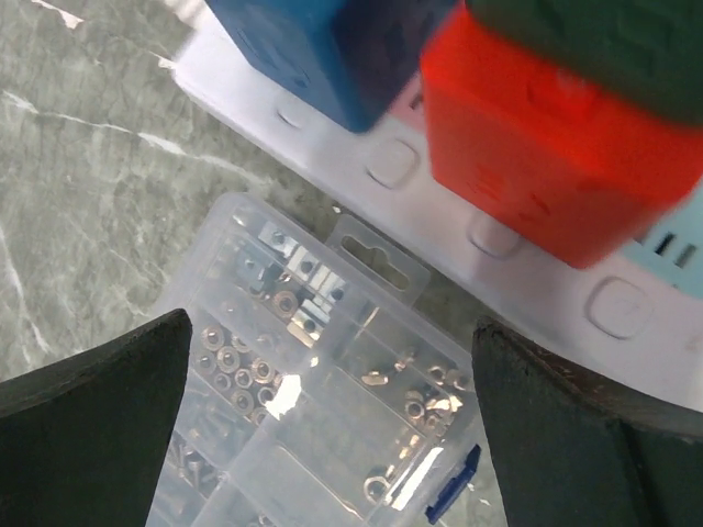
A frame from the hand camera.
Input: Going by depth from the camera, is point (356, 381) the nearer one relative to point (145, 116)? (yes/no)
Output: Yes.
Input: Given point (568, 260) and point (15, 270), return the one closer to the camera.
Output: Point (568, 260).
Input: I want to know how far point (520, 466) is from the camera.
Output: Approx. 0.106 m.
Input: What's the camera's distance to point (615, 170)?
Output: Approx. 0.084 m.
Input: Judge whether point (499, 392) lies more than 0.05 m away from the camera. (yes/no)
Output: Yes.
